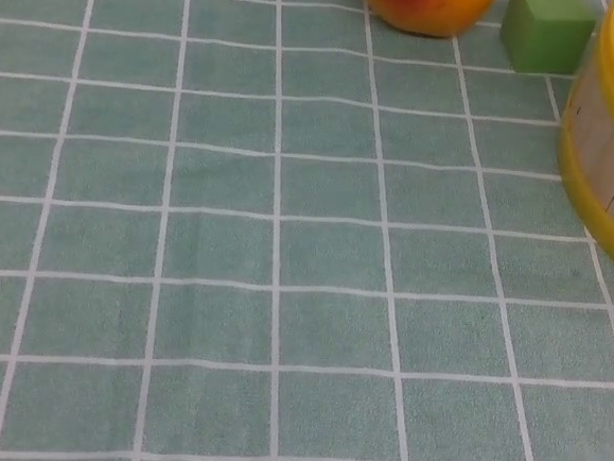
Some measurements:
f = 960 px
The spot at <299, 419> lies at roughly 354 millimetres from the camera.
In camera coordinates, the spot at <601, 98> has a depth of 423 millimetres.
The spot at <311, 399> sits 359 millimetres from the camera.
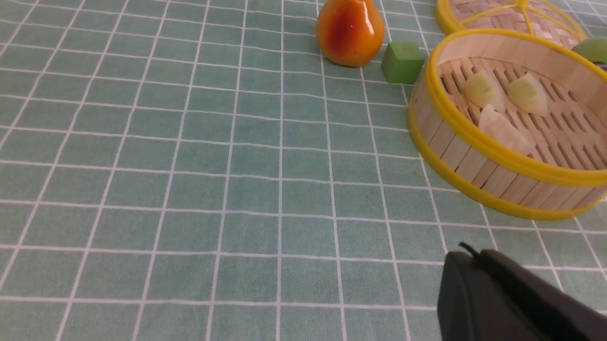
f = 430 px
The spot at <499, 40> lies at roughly 503 millimetres from the camera.
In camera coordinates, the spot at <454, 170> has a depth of 410 millimetres.
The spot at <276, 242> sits 352 millimetres from the camera.
